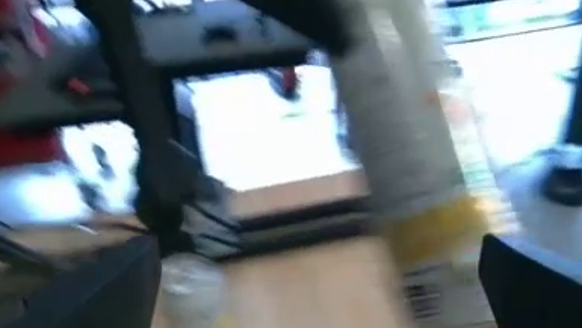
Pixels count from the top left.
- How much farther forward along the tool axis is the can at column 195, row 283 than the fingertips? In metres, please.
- Around 0.305 m
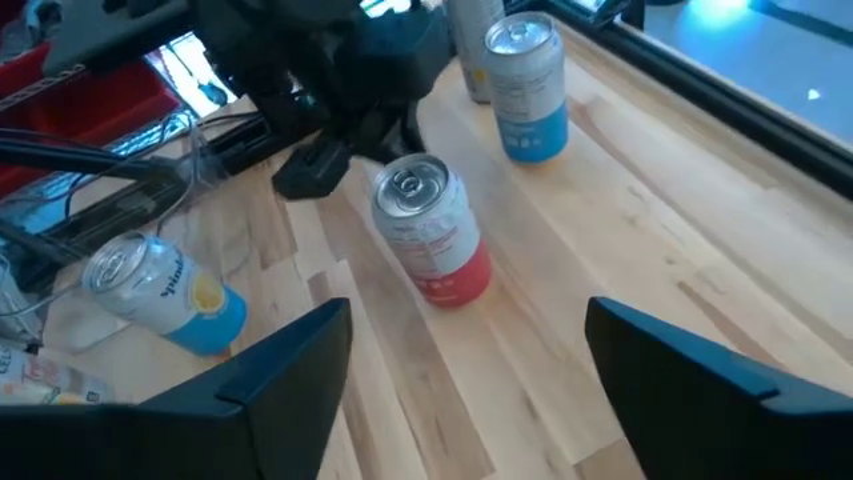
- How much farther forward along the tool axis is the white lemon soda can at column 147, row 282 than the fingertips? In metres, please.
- Around 0.194 m
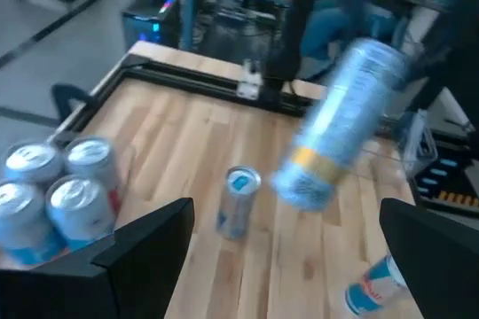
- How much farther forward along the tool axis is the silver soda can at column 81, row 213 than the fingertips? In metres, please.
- Around 0.201 m
